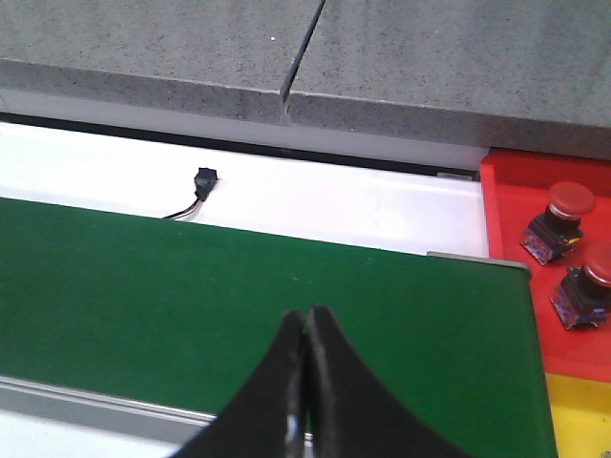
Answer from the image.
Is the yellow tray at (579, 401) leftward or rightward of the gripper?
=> right
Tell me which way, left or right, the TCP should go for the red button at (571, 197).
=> right
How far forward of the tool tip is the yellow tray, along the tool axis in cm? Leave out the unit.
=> 18.7
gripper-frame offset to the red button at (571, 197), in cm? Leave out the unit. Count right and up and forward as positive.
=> 22.5, -5.6, 29.0
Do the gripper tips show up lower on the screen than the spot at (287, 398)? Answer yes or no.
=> no
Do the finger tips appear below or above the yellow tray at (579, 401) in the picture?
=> above
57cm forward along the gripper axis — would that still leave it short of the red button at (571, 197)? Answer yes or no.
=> no
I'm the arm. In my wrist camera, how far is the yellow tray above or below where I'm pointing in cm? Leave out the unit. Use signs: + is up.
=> -18.1
